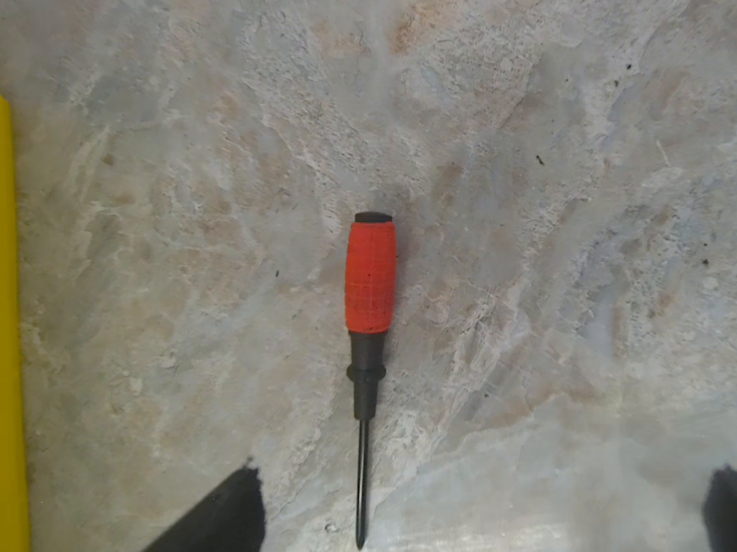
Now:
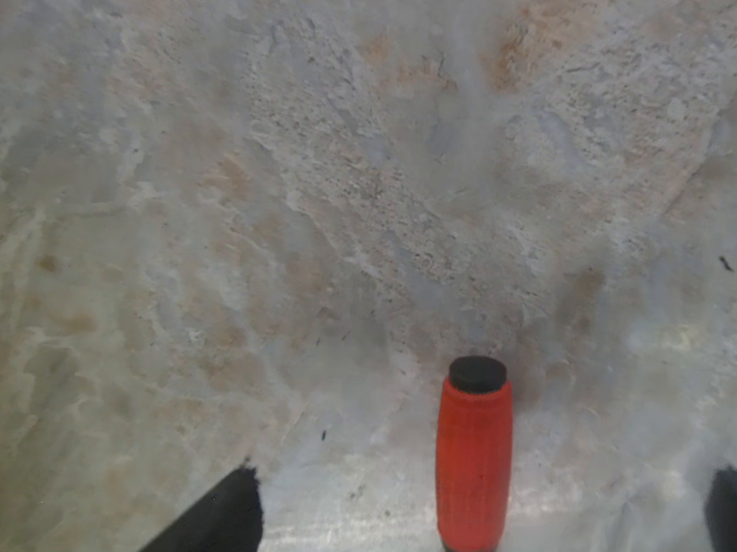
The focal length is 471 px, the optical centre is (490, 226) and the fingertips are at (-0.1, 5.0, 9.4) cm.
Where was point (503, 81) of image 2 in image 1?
[399, 48]
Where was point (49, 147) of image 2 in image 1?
[118, 88]
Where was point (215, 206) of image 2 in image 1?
[217, 123]
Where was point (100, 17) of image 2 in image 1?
[156, 11]
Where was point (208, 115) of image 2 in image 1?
[217, 68]
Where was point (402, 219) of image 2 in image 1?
[334, 131]
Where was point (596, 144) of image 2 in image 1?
[457, 85]
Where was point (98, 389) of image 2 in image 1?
[132, 242]
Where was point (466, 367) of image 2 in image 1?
[366, 214]
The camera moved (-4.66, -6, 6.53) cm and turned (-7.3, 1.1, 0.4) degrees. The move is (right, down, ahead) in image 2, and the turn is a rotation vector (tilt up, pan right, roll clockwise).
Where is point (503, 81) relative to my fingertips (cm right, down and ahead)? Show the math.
Same point in image 1: (399, 48)
Lens distortion: small
Corrected for the turn = (399, 48) rotated by (7.3, -1.1, -0.4) degrees = (382, -25)
Disparity in x = 382 - 503 = -121 px
Pixels from centre = 382 - 490 = -108 px
Depth = (focal length * move right - pixels from centre * move ahead) / disparity = (471 * (-4.66) - (-108) * 6.53) / (-121) = (-2194.86 - (-705.24)) / (-121) = -1489.62 / (-121) = 12.3 cm
Right of the camera ~ 0.3 cm
Down from the camera ~ -3.5 cm
Offset = (right, down, depth) - fingertips = (0.3, -3.5, 12.3) - (-0.1, 5.0, 9.4) = (0.4, -8.5, 2.9) cm
Would the fingertips close on that exact spot? no
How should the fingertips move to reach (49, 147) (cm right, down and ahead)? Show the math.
Same point in image 1: (118, 88)
Lens distortion: small
Corrected for the turn = (118, 88) rotated by (7.3, -1.1, -0.4) degrees = (84, 20)
Disparity in y = 20 - 147 = -127 px
Pixels from centre = 20 - 226 = -206 px
Depth = (focal length * move down - pixels from centre * move ahead) / disparity = (471 * (-6) - (-206) * 6.53) / (-127) = (-2826 - (-1345.18)) / (-127) = -1480.82 / (-127) = 11.7 cm
Right of the camera = (x - centre x) * depth / focal length = (49 - 490) * 11.7 / 471 = -11.0 cm
Down from the camera = (y - centre y) * depth / focal length = (147 - 226) * 11.7 / 471 = -2.0 cm
Offset = (right, down, depth) - fingertips = (-11.0, -2.0, 11.7) - (-0.1, 5.0, 9.4) = (-10.9, -7.0, 2.3) cm
Would the fingertips close on that exact spot? no
